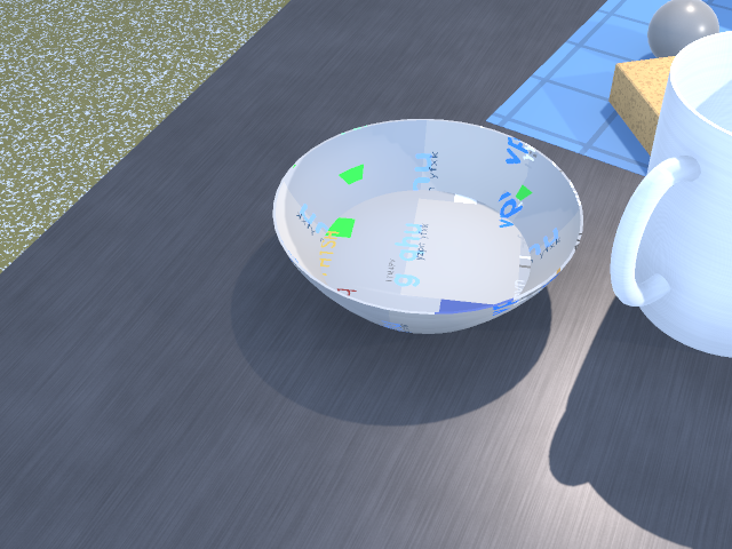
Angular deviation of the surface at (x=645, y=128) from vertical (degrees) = 0 degrees
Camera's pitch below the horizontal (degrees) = 43 degrees
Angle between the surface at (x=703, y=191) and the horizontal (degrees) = 90 degrees
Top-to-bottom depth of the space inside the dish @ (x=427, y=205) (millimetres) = 31 mm
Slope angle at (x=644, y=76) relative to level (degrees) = 0 degrees
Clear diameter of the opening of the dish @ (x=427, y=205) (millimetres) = 142 mm
